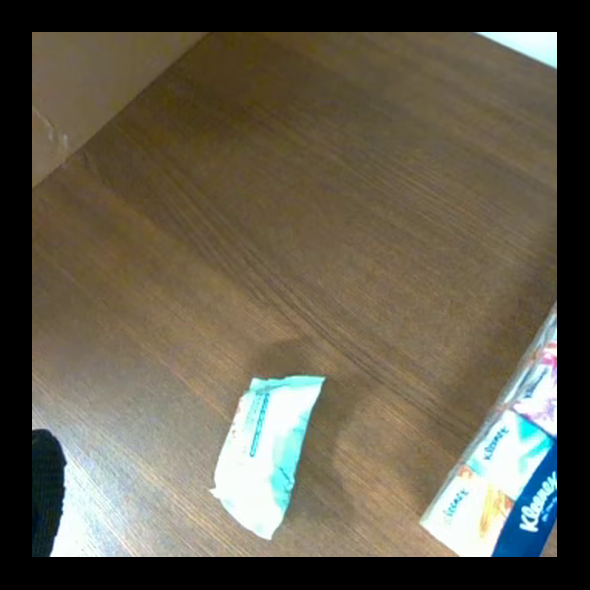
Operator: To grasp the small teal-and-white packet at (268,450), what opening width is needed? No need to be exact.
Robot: 6 centimetres
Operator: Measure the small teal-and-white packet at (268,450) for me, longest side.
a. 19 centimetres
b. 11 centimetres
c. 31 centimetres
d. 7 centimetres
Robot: b
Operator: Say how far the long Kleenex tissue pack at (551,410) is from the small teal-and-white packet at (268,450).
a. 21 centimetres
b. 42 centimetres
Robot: a
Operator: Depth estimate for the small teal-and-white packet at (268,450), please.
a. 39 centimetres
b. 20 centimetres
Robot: a
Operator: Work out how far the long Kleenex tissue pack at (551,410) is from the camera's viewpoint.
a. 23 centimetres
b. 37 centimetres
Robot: b
